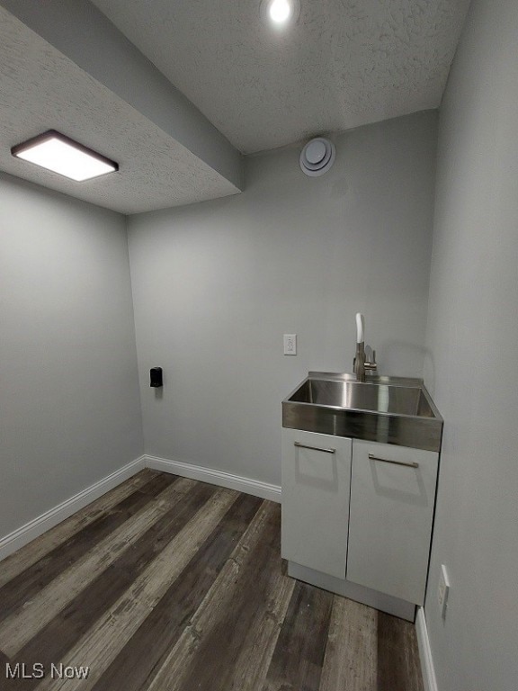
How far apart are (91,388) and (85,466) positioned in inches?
23.1

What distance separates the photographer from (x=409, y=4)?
37.2 inches

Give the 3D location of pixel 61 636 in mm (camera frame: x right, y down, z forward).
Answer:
(-872, 1286, 1223)

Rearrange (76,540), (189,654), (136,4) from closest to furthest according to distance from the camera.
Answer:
(136,4) → (189,654) → (76,540)

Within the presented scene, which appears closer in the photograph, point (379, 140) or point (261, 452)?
point (379, 140)

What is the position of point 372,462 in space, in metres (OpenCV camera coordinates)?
(0.50, 0.52, 1.22)

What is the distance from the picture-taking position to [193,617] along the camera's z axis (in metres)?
1.29

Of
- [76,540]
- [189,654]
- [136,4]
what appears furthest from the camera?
[76,540]

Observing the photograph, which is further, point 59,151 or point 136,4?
point 59,151

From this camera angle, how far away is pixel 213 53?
1.13 m

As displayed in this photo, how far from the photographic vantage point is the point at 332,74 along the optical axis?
1222 millimetres

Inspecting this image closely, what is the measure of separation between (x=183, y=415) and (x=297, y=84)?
2258 millimetres

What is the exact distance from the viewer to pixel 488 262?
0.72m

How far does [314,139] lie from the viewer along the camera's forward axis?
5.41ft

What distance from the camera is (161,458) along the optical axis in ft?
8.29

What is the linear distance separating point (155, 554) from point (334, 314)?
71.3 inches

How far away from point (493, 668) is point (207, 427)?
6.39 ft

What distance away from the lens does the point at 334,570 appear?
53.3 inches

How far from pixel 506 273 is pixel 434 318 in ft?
2.63

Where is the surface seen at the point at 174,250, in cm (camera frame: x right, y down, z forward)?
(-65, -74, 215)

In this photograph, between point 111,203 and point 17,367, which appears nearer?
point 17,367

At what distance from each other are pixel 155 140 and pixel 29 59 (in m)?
0.49

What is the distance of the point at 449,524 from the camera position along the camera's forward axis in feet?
3.07
